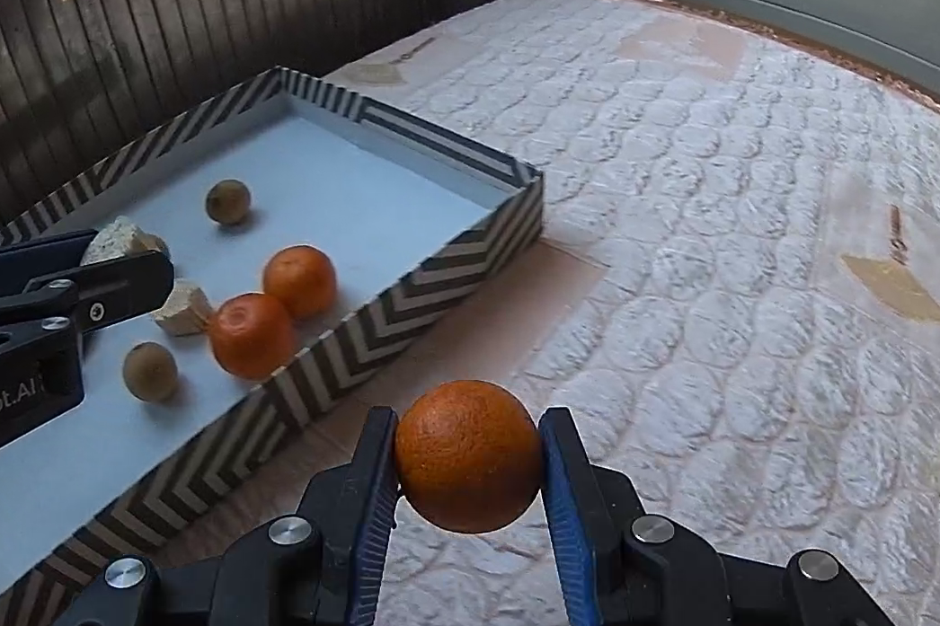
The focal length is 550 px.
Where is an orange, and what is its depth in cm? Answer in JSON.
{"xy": [465, 443], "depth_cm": 10.1}
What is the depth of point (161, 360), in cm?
19.6
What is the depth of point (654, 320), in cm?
22.0
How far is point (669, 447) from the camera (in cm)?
17.9
